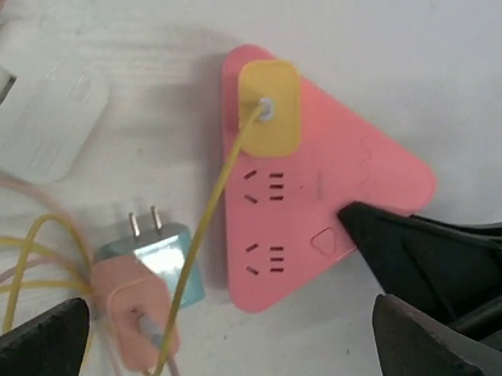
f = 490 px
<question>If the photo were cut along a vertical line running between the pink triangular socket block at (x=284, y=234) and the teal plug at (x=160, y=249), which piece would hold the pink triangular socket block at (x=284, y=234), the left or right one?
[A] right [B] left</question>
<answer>A</answer>
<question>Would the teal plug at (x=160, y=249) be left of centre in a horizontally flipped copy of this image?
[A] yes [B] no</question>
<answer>B</answer>
